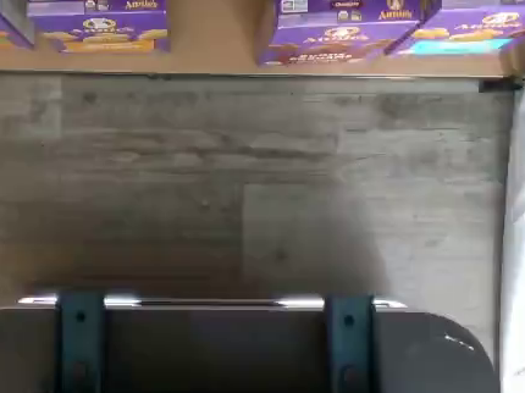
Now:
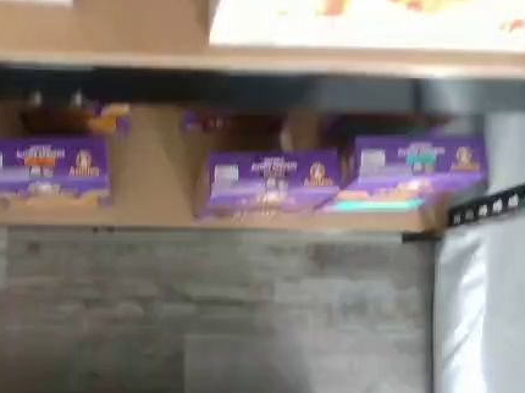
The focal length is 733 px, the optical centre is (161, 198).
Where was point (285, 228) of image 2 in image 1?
[353, 75]
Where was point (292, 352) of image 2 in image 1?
[354, 204]
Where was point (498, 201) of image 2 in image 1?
out of view
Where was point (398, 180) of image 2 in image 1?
[484, 11]
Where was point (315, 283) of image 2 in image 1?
[382, 134]
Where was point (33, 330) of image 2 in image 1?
[90, 180]
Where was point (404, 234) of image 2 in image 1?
[482, 82]
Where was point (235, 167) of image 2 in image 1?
[304, 0]
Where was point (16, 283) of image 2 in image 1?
[72, 133]
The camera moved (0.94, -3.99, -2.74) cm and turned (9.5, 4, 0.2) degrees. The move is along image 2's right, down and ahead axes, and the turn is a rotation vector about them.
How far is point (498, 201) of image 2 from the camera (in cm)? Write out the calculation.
Same point in image 1: out of view, so can't triangulate
Depth by eye ≈ 85.7 cm
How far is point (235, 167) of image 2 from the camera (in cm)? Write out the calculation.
Same point in image 1: (304, 0)
Lens distortion: small
Corrected for the turn = (304, 0) rotated by (-9.5, -4, -0.2) degrees = (248, 127)
Parallax in y = 127 - 167 = -40 px
Pixels from centre = 127 - 198 = -71 px
Depth = (focal length * move down - pixels from centre * move ahead) / parallax = (733 * (-3.99) - (-71) * (-2.74)) / (-40) = (-2924.67 - 194.54) / (-40) = -3119.21 / (-40) = 78.0 cm
